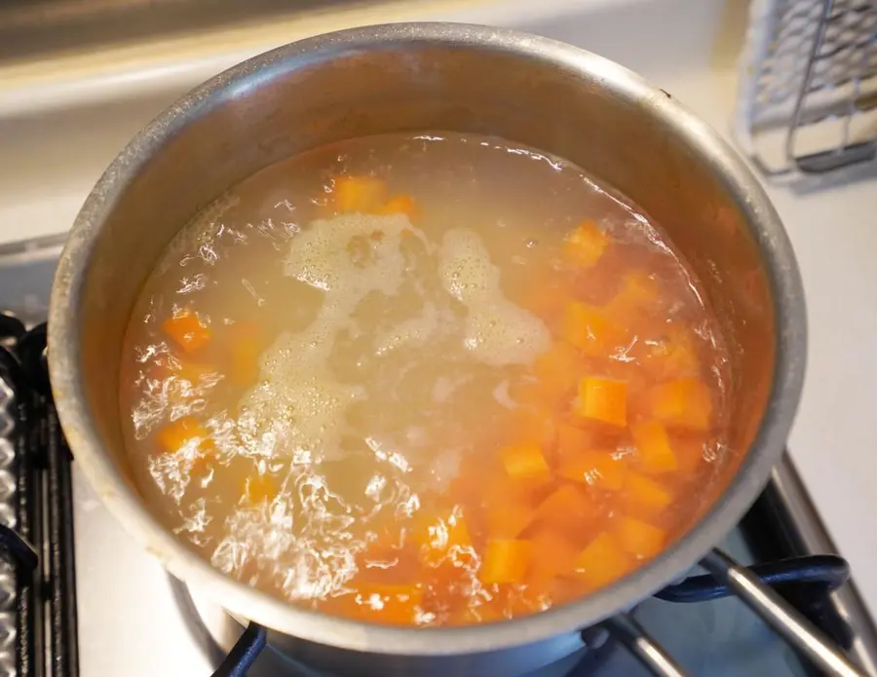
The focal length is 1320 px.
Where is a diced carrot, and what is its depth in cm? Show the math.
Position in the image: (595, 470)
Edges: (560, 465), (627, 473)
Apparent span = sqrt((627 - 560)^2 + (473 - 465)^2) = 67 px
Physical span ≈ 1.9 cm
Distance = focal length * physical span / apparent span = 1320 * 1.9 / 67 = 37.4 cm
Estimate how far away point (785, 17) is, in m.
0.42
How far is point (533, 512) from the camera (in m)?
0.36
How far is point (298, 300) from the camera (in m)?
0.40
